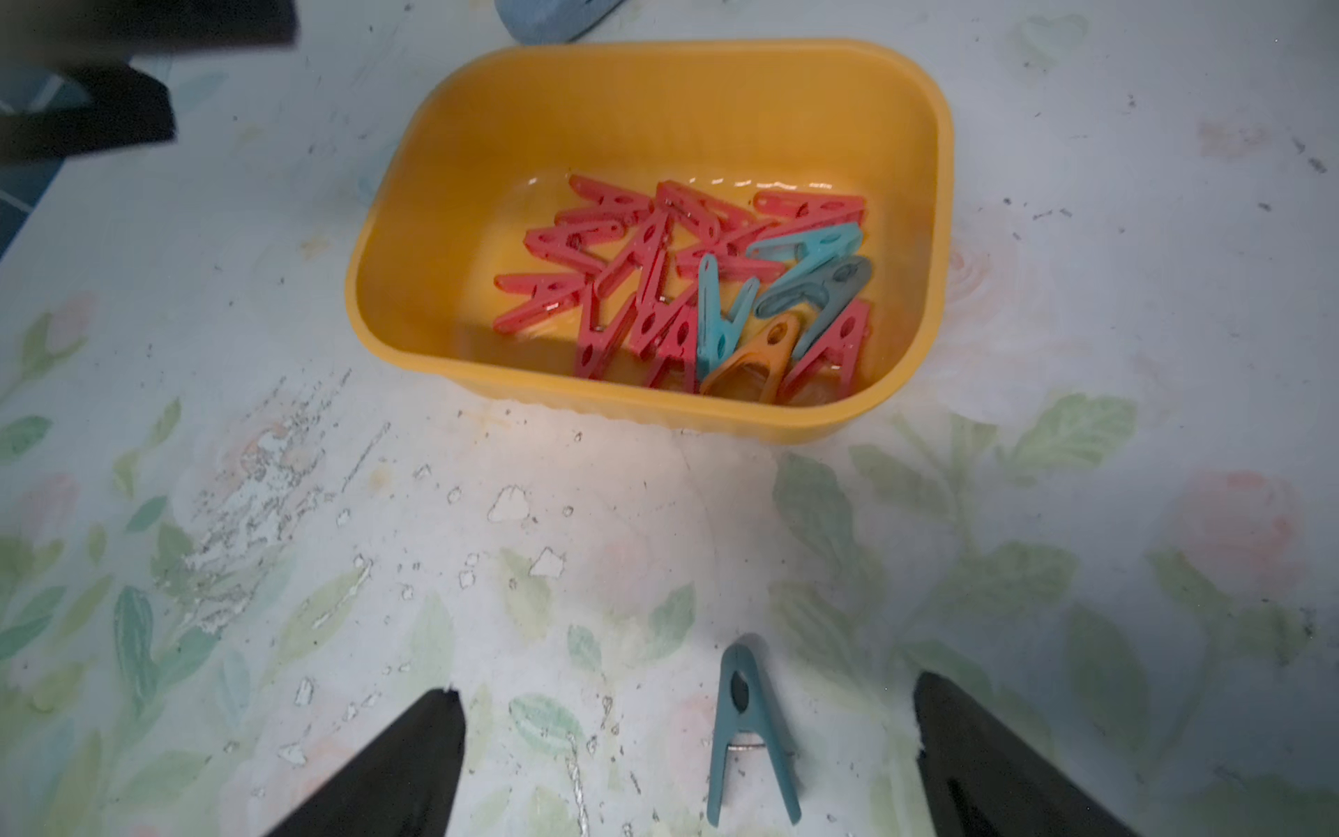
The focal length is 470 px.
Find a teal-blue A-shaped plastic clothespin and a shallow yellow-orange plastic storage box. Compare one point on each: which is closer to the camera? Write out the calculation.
Teal-blue A-shaped plastic clothespin: pixel (746, 713), depth ≈ 18.1 cm
Shallow yellow-orange plastic storage box: pixel (736, 117), depth ≈ 24.2 cm
Compare the depths: 18.1 < 24.2
Answer: teal-blue A-shaped plastic clothespin
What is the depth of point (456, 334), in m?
0.26
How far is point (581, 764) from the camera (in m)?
0.20
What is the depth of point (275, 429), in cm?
27.6
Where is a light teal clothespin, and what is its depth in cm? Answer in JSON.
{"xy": [718, 329], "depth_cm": 23.0}
